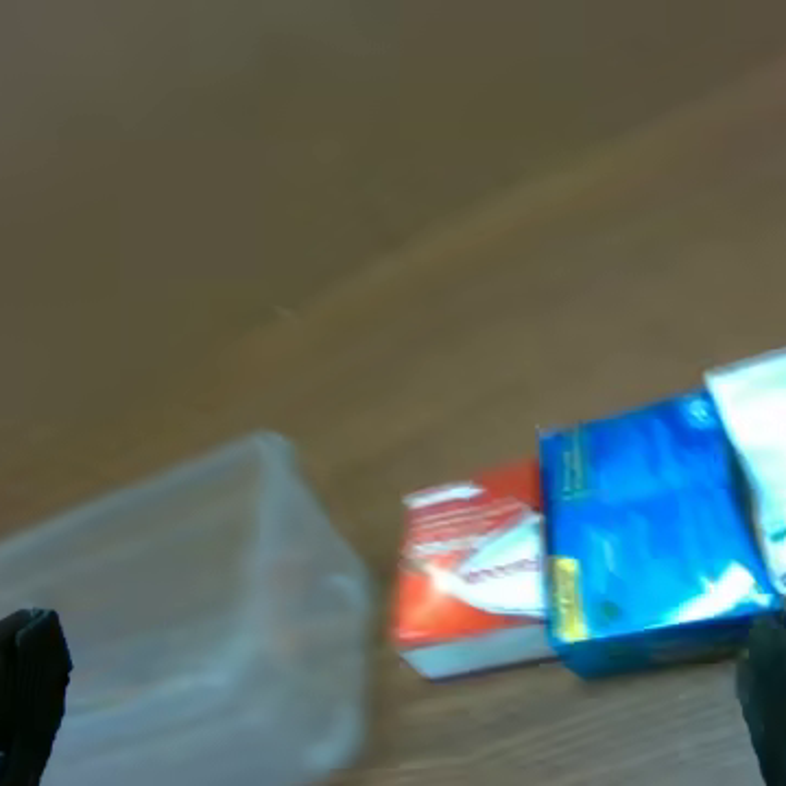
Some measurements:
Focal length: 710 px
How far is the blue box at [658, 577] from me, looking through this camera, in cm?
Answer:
25.9
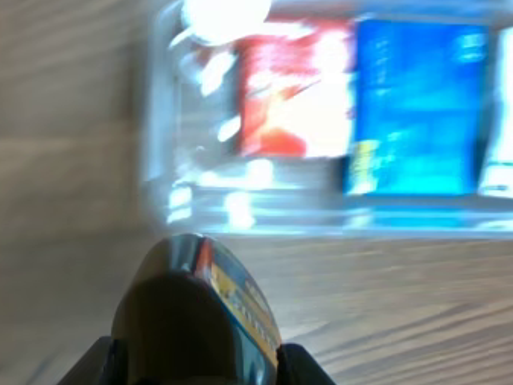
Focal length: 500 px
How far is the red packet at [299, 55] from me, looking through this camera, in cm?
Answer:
30.8
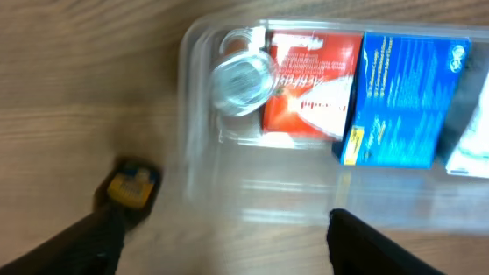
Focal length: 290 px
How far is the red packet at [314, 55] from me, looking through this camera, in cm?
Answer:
22.1
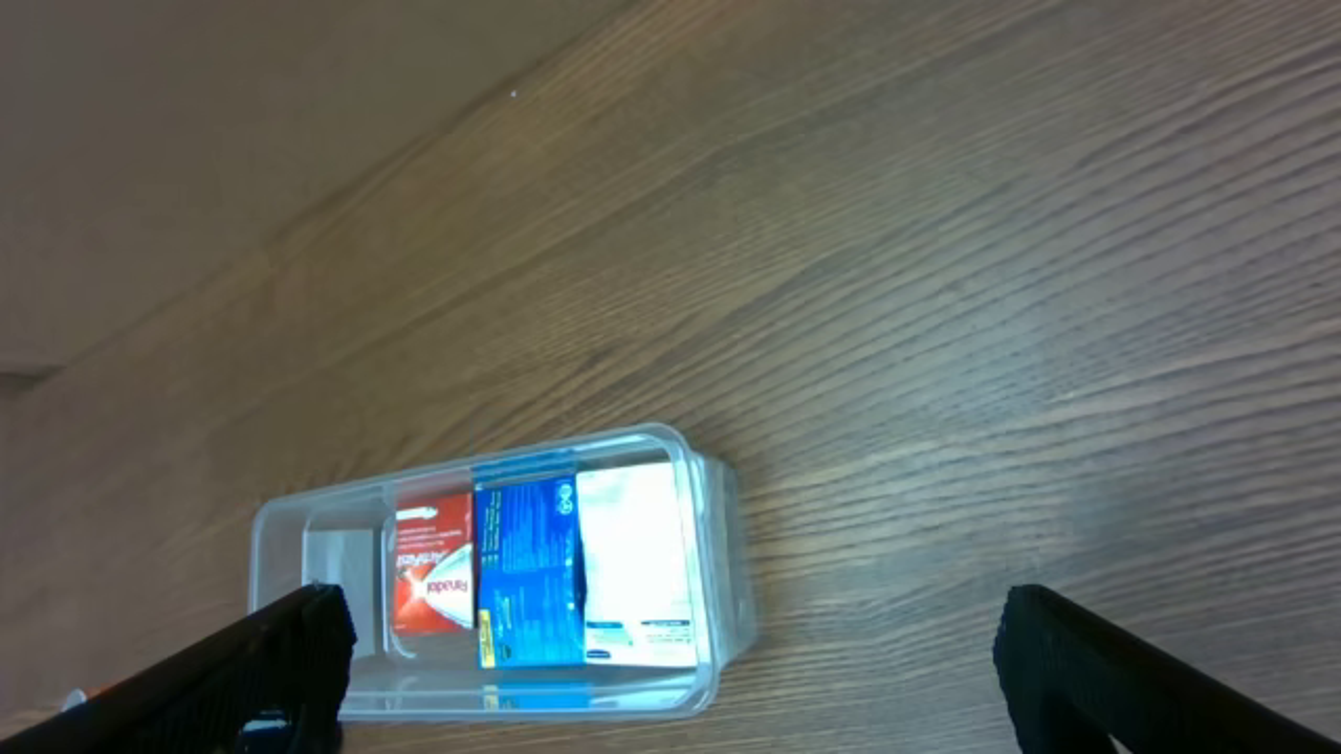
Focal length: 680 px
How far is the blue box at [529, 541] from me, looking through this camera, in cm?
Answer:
42.2
